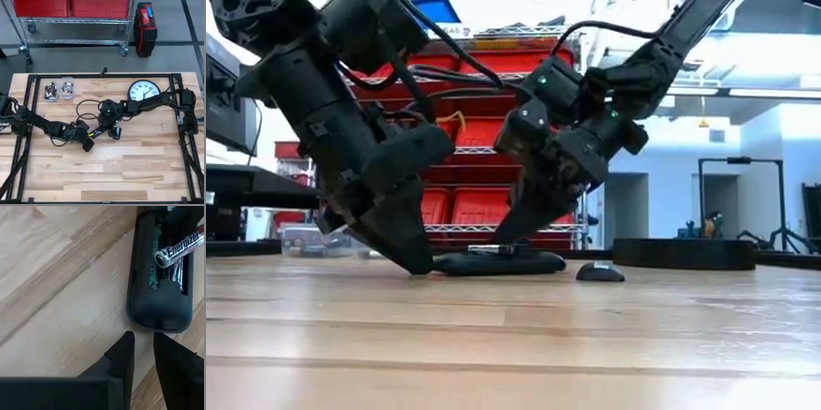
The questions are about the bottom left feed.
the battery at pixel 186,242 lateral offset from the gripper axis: right: 2.4 centimeters
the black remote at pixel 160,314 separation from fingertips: 1.9 centimeters
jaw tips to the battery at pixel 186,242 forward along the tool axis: 1.6 centimeters
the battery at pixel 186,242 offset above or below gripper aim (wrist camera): up: 5.6 centimeters
